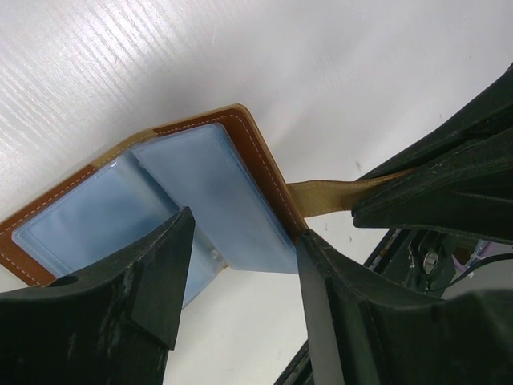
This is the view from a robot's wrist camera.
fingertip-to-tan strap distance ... 4cm.
